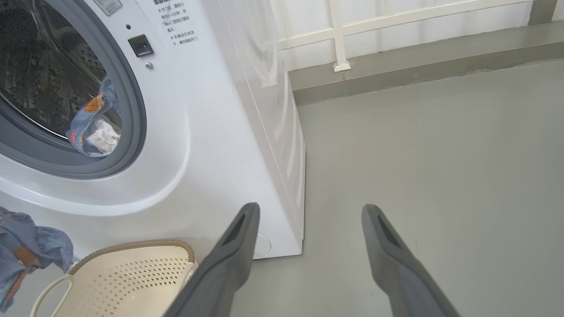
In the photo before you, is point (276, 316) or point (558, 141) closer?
point (276, 316)

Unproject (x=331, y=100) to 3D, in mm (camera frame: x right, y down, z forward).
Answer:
(199, -230, 1029)

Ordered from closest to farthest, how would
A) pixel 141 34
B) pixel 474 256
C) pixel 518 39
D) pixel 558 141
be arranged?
pixel 141 34 → pixel 474 256 → pixel 558 141 → pixel 518 39

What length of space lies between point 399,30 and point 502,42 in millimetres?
370

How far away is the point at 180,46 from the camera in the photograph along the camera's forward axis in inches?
11.31

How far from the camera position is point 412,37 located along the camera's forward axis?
100.4 cm

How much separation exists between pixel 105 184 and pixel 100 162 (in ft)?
0.156

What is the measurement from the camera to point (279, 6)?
949mm

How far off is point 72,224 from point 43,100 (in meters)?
0.251

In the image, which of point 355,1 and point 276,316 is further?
point 355,1

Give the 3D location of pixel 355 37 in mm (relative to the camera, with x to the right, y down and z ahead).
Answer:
(295, -487, 1030)

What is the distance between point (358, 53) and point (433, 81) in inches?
12.55

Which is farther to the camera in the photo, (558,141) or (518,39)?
(518,39)

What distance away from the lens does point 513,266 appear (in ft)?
1.250

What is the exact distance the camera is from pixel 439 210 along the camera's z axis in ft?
1.672

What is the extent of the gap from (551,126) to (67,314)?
116.4cm

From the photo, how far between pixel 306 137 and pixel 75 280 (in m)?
0.684

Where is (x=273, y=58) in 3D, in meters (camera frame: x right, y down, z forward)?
(-0.015, -0.195, 0.513)

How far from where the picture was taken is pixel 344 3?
0.927 metres

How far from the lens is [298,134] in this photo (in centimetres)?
67.7

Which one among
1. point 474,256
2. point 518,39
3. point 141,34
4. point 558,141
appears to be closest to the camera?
point 141,34

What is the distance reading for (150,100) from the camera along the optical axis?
35.2 centimetres

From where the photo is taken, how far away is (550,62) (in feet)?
2.624
